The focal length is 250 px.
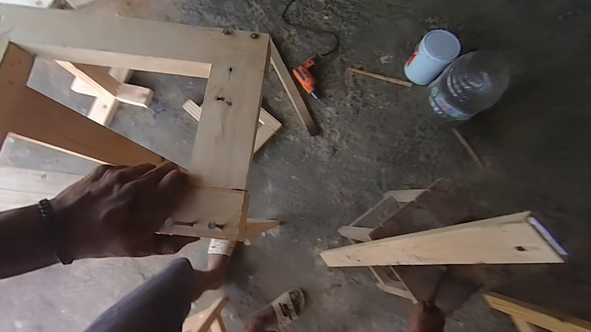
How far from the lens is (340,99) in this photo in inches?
52.56

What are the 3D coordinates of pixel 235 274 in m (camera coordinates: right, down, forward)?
(-0.266, 0.482, 1.115)

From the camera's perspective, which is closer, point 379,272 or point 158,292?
point 158,292

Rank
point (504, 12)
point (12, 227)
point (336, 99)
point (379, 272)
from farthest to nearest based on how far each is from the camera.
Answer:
1. point (504, 12)
2. point (336, 99)
3. point (379, 272)
4. point (12, 227)

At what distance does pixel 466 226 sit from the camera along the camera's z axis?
425 millimetres

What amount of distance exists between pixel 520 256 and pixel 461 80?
919 mm

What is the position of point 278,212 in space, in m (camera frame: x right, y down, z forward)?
(-0.083, 0.221, 1.196)

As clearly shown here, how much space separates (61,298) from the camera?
3.619ft

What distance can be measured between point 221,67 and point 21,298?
1.512 meters

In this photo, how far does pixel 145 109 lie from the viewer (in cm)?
130.5

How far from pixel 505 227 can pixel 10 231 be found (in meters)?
0.558

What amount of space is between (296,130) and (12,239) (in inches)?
45.15

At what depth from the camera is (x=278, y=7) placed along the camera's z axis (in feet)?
4.920

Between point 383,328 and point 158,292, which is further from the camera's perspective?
point 383,328

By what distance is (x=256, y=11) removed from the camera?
1.489m

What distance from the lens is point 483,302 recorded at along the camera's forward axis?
117.4 cm

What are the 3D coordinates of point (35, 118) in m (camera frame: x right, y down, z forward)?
(-0.367, -0.067, 0.355)

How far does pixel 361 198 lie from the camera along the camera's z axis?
47.82 inches

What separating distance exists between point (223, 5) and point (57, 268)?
5.217ft

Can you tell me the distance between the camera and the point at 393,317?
3.656ft

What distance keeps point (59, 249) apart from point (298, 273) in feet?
3.383

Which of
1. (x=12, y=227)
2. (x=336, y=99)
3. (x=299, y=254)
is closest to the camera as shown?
(x=12, y=227)

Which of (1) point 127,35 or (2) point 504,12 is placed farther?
(2) point 504,12
